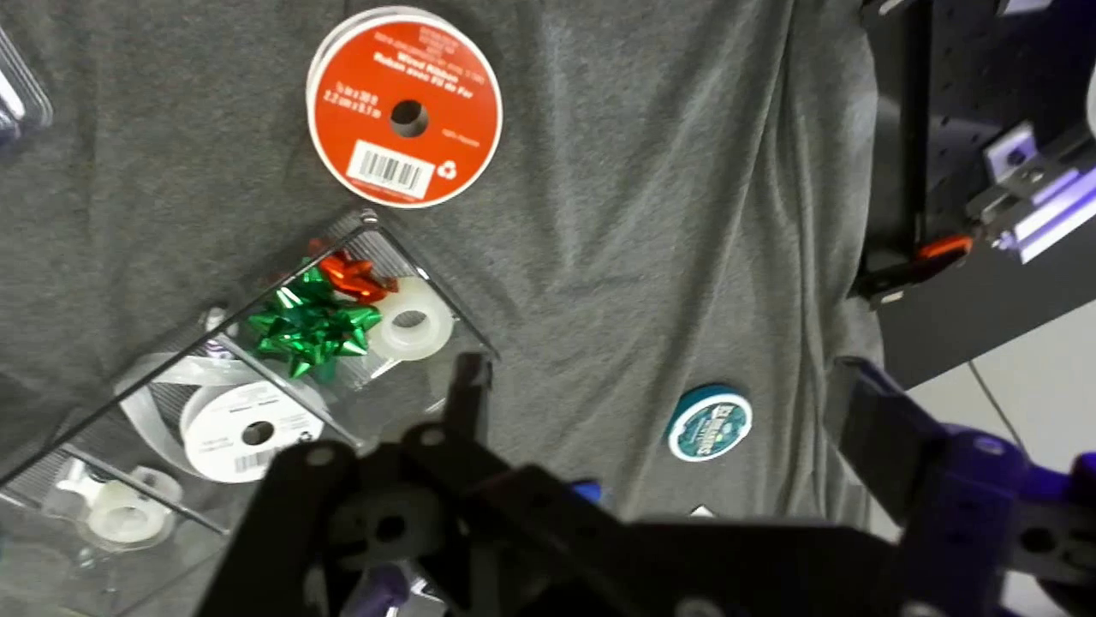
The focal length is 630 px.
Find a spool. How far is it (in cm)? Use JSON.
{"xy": [401, 86], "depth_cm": 31.3}
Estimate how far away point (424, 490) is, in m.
0.108
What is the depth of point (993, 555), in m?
0.082
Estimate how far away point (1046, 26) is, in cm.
42.2
